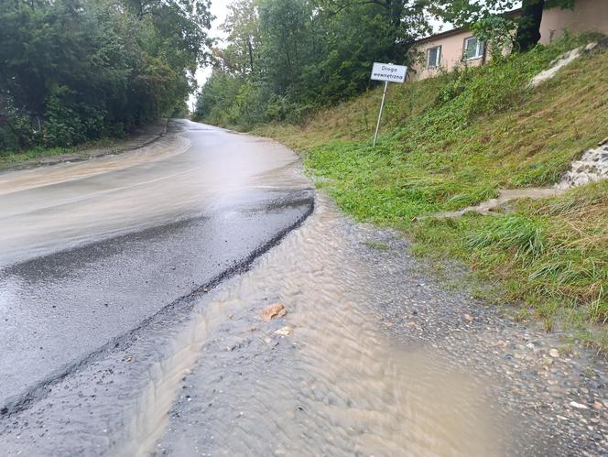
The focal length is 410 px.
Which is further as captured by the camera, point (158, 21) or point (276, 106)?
point (158, 21)

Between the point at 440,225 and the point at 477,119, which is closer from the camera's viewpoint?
the point at 440,225

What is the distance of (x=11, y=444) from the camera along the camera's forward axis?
98.0 inches

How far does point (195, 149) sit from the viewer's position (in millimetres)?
18672

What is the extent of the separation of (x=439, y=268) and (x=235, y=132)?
2898cm

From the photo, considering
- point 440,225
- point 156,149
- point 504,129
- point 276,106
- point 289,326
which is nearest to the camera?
point 289,326

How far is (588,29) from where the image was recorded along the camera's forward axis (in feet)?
49.5

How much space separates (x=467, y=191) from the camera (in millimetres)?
7117

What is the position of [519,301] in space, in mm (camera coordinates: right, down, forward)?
(2075, 705, 3922)

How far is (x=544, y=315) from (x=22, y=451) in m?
4.07

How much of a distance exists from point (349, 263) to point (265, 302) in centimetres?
135

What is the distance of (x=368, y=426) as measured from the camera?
2617 millimetres

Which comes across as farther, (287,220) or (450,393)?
(287,220)

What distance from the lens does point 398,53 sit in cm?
2444

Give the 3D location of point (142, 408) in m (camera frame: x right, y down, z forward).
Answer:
(-1.10, 1.23, 2.78)

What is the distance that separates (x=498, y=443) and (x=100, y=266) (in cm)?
460

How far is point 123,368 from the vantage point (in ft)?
10.5

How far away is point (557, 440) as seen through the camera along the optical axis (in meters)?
2.45

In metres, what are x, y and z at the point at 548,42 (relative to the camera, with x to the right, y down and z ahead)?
(10.06, -7.67, 16.81)

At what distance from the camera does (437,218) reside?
6.07 m

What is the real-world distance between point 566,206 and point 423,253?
6.28 feet

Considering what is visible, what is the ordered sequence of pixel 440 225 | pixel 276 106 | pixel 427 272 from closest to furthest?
pixel 427 272
pixel 440 225
pixel 276 106

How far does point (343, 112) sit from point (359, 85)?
3.85 metres
